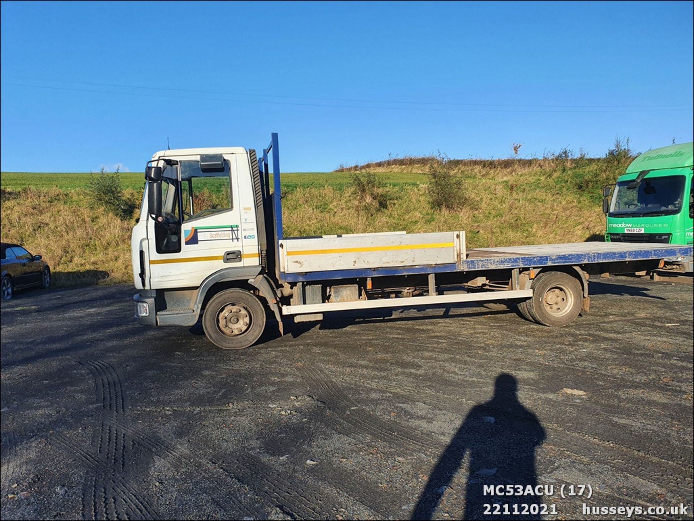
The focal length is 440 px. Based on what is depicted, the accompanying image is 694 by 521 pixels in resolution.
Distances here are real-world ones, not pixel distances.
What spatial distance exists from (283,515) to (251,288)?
3.91 meters

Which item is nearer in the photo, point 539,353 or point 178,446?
point 178,446

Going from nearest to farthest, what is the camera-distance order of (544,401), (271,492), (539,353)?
(271,492) → (544,401) → (539,353)

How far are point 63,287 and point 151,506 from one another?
14247 mm

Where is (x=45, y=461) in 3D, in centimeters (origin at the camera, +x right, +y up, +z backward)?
(-240, -160, -349)

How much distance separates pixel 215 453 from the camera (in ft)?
11.6

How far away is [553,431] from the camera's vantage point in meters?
3.72

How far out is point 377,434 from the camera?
377 cm

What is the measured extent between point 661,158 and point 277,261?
9439mm

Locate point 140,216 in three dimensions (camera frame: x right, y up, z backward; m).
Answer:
(-2.90, 0.62, -6.15)

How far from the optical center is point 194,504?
2.88 meters

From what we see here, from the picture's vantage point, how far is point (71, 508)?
9.46 ft

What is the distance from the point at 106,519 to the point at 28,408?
250cm

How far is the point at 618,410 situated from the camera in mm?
4094

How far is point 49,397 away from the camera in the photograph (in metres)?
4.82

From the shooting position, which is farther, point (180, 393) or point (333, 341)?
point (333, 341)

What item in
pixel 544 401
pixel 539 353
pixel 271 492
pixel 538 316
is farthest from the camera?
pixel 538 316

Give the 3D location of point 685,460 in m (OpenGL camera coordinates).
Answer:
(2.53, -1.49, -3.28)

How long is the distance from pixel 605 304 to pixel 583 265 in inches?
90.9

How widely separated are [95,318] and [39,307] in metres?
2.84

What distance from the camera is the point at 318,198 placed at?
2316cm

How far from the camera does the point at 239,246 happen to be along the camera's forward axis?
20.2 feet
